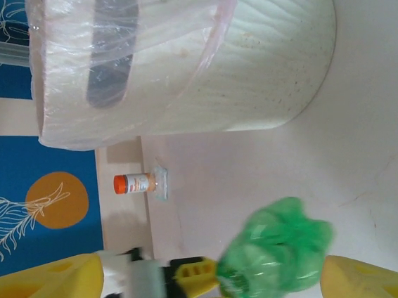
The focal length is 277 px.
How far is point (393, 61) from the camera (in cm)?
27.2
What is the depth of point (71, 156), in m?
0.819
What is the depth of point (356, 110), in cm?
30.6
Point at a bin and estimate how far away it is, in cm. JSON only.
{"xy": [216, 77], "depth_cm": 24.2}
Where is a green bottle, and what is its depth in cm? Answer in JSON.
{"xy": [280, 253], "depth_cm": 17.7}
